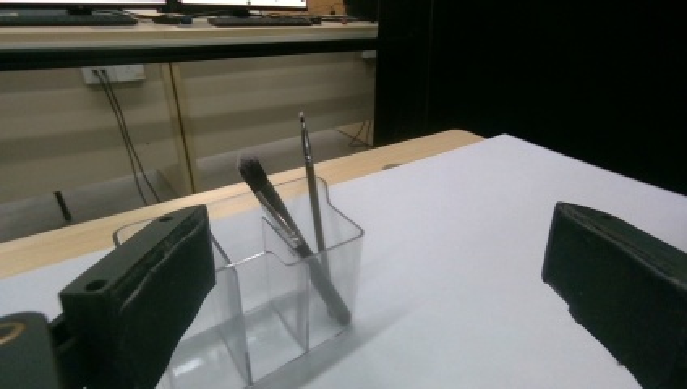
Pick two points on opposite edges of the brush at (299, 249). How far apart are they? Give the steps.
Real size: about 13.3 cm
Edge pixels: (243, 156), (343, 323)
Apparent size = sqrt((343 - 243)^2 + (323 - 156)^2) = 195 px
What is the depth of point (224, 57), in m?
0.962
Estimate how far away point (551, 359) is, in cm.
24.6
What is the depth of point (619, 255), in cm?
7.0
